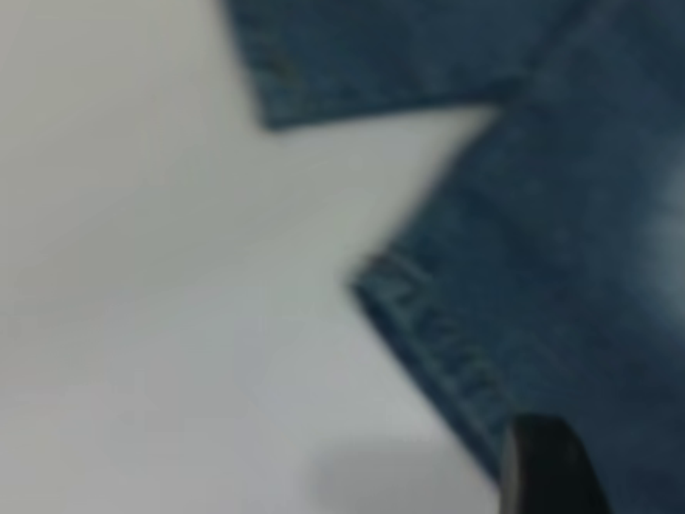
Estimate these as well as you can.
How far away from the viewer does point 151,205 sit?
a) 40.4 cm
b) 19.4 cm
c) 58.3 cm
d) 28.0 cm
a)
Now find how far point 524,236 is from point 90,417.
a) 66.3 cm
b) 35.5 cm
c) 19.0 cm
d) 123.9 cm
c)
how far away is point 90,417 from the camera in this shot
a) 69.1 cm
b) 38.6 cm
b)
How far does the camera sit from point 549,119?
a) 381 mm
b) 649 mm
a)
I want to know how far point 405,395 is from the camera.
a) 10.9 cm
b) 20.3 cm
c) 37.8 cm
c)
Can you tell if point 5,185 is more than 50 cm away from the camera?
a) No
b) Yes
a)
